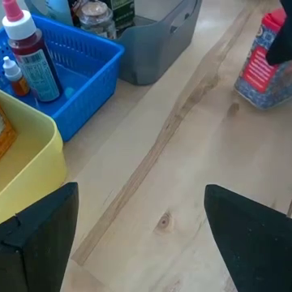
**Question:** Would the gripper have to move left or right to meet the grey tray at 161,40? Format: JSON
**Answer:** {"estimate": "right"}

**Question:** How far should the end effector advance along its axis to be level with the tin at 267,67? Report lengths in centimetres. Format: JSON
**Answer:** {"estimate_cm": 14.9}

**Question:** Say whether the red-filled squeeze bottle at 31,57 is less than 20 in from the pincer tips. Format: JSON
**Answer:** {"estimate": true}

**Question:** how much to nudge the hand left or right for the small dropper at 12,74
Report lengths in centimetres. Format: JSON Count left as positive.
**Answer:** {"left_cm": 12.9}

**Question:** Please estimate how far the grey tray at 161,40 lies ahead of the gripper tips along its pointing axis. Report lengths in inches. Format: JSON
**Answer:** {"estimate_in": 7.6}

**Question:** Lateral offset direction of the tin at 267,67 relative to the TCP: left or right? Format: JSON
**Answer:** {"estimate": "right"}

